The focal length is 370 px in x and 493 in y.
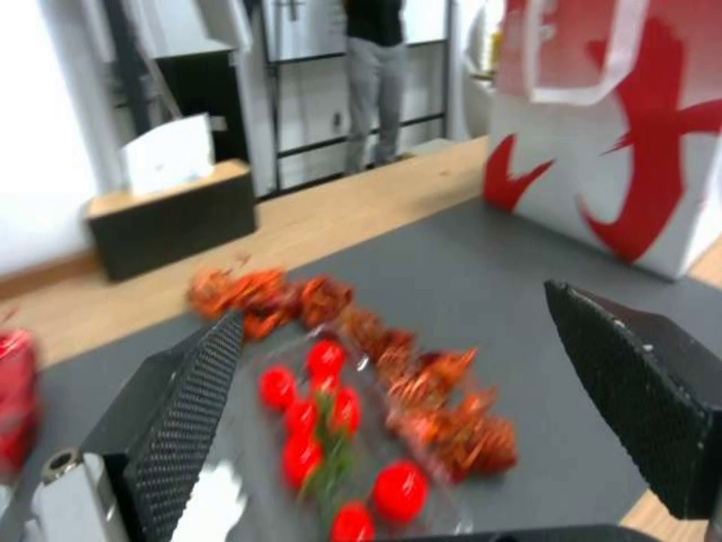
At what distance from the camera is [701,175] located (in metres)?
0.376

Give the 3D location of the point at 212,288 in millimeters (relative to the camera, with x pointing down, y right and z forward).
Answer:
(15, -178, 438)

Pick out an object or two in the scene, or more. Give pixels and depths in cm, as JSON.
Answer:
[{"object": "takeout bag", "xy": [625, 135], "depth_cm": 41.7}]

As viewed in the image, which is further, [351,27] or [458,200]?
[351,27]

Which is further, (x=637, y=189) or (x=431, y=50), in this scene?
(x=431, y=50)

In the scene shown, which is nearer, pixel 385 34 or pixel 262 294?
pixel 262 294

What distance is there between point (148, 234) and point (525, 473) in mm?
529

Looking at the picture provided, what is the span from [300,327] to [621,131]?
0.407 meters

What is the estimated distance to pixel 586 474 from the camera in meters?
0.267

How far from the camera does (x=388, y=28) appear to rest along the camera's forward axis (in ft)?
5.976

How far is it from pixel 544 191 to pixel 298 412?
42.7cm

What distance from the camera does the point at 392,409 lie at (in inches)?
11.14

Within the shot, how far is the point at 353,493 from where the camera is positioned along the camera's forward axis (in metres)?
0.254

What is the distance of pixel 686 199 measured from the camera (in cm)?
39.0

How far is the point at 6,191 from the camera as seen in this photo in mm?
519

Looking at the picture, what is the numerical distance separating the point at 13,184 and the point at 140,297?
24.1 cm

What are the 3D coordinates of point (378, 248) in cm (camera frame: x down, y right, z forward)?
(-2.6, 2.7, 53.8)

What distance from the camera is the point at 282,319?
0.413 metres
